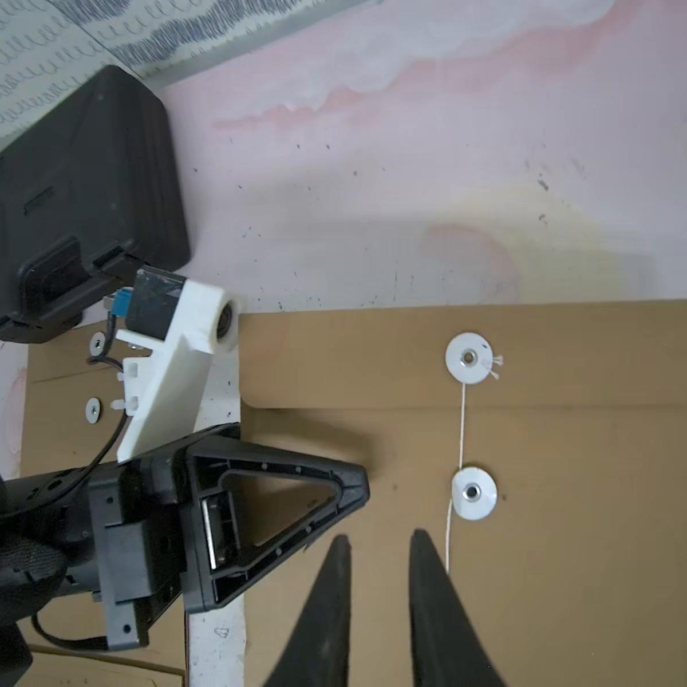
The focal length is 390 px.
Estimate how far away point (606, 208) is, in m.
0.26
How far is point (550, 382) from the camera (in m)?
0.19
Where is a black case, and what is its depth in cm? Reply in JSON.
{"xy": [77, 198], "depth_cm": 34.8}
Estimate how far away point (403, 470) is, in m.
0.20
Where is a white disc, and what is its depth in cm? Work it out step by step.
Location: (474, 492)
Endpoints: (451, 493), (497, 493)
Span in the image = 497 - 451 = 46 px
True span ≈ 2.3 cm
Depth = focal length × true span / span in the image = 390 × 2.3 / 46 = 19.5 cm
